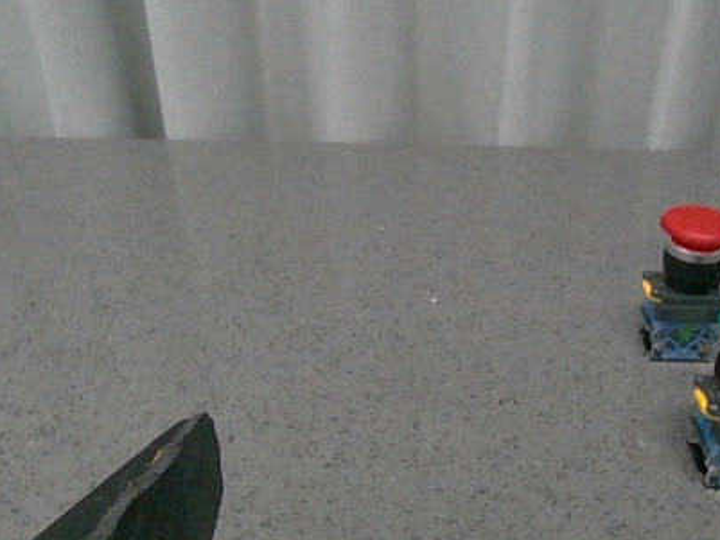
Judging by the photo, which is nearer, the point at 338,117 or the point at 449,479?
the point at 449,479

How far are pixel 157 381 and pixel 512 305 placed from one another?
0.201m

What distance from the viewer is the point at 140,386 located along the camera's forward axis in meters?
0.367

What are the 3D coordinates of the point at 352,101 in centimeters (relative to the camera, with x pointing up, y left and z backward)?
(15.5, 0.5, -66.4)

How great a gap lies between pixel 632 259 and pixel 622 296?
0.174ft

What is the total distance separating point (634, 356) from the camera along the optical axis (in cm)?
36.6

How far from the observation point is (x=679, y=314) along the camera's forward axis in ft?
1.145

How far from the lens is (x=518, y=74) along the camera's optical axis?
0.631 m

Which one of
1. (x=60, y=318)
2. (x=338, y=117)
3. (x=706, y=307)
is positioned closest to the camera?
(x=706, y=307)

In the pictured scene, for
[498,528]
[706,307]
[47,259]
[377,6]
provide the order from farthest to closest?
[377,6] > [47,259] > [706,307] > [498,528]

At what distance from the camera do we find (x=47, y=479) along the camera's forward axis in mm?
312

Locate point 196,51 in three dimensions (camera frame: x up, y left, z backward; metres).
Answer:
(0.198, 0.146, -0.667)

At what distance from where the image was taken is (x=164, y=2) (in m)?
0.643

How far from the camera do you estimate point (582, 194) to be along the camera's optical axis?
565 millimetres

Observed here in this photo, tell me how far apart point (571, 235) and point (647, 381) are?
0.554 feet

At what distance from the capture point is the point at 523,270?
456mm

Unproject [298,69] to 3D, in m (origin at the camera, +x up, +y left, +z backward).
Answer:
(0.186, 0.055, -0.676)

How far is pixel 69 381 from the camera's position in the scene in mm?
374

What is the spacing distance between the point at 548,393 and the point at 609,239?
0.189 m

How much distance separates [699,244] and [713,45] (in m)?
0.370

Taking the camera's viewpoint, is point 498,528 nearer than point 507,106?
Yes

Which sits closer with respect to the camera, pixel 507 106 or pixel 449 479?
pixel 449 479
